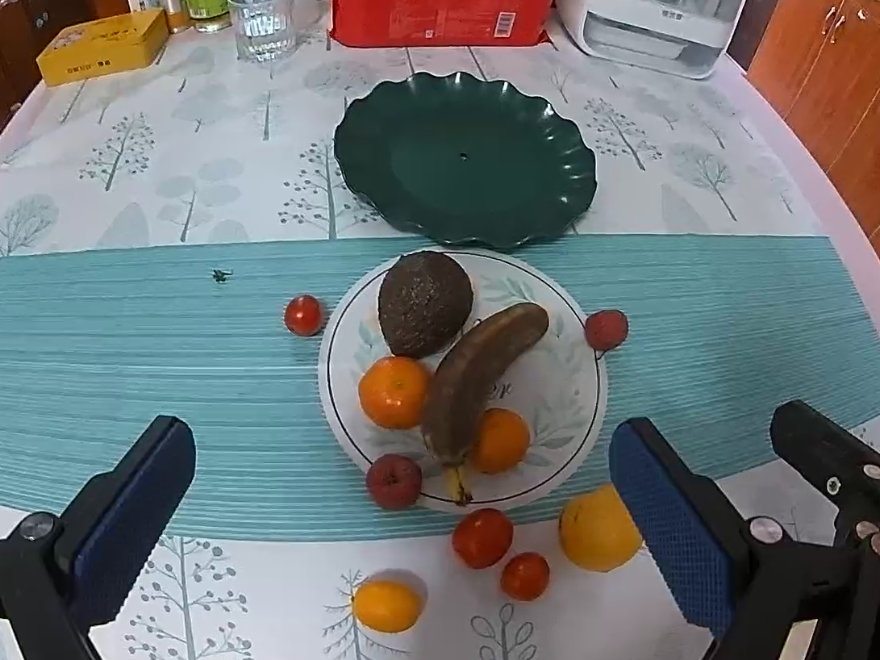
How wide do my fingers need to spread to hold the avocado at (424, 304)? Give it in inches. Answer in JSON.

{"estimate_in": 2.4}

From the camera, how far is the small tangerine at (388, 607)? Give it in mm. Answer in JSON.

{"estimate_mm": 219}

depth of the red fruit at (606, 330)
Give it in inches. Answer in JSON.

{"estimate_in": 12.9}

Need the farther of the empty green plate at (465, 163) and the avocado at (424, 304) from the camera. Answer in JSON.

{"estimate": "empty green plate"}

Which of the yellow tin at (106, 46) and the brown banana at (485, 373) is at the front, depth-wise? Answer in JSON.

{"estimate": "brown banana"}

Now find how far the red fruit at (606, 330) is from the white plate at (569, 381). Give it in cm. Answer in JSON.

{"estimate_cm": 4.4}

